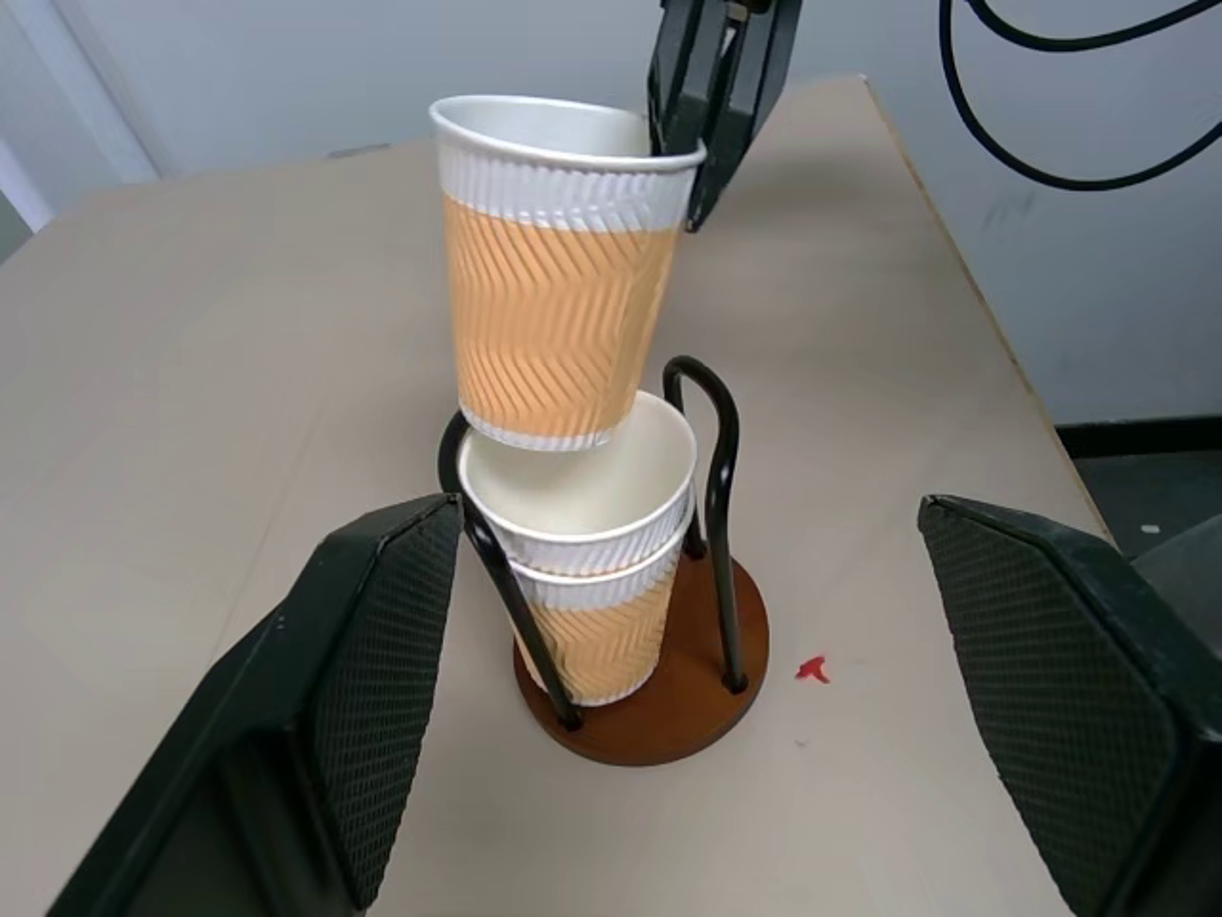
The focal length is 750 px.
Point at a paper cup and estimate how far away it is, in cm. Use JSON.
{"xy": [562, 209], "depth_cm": 17.2}
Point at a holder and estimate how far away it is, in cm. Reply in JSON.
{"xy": [701, 688], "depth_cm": 28.4}
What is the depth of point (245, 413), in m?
0.460
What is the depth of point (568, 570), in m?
0.214
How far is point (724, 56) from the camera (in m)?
0.199
